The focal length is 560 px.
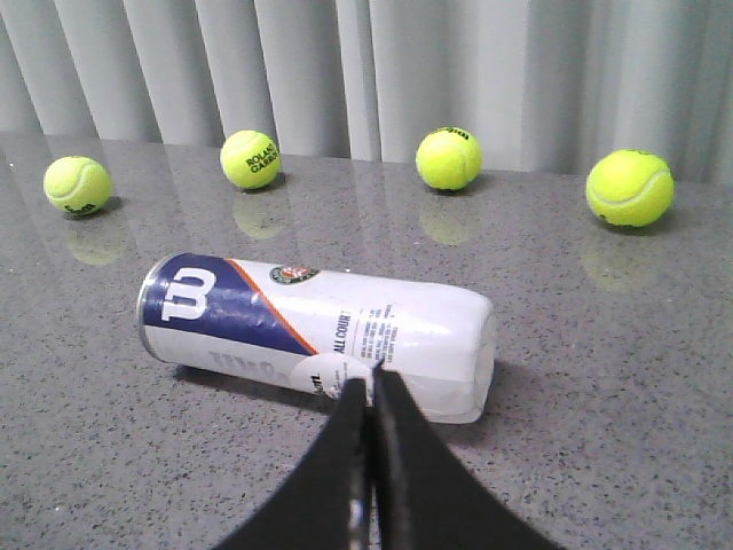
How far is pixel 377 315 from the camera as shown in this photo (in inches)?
11.68

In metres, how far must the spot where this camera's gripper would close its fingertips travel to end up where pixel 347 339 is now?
0.181

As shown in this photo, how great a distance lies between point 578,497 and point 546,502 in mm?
16

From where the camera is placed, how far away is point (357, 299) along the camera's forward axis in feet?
1.005

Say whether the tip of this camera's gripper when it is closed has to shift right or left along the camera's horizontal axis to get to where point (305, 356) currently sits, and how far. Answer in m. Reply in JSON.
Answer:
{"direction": "left", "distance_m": 0.034}

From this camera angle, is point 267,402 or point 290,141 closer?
point 267,402

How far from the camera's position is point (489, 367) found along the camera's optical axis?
31.1 centimetres

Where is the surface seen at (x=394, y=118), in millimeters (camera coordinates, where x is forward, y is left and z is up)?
(677, -38, 172)

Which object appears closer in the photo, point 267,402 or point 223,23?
point 267,402

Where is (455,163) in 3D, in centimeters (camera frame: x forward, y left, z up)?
(56.5, -9.3, 9.9)

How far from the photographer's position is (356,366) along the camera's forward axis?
0.294 metres

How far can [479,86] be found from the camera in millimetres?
624

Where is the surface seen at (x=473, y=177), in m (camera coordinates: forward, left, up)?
(0.591, -0.116, 0.089)

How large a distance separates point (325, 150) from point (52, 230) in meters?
0.341

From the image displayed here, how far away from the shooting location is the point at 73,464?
31.6 cm

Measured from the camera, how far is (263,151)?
636 millimetres

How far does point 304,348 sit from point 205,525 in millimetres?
96

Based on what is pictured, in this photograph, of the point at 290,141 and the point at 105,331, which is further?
the point at 290,141

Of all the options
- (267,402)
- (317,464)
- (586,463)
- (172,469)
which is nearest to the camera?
(317,464)

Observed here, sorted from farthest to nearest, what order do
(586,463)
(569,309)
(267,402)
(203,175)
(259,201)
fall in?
(203,175)
(259,201)
(569,309)
(267,402)
(586,463)

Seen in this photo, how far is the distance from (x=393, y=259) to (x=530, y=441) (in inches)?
8.65

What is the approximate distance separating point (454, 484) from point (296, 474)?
21 millimetres

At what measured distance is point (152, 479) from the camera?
0.303 metres

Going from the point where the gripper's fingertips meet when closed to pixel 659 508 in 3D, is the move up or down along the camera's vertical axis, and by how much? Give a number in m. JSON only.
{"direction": "down", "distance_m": 0.081}

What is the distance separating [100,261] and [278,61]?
34.2 centimetres

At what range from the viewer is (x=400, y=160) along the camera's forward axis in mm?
703

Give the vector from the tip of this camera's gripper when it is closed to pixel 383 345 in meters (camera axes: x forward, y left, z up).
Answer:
(0.174, -0.007, -0.011)
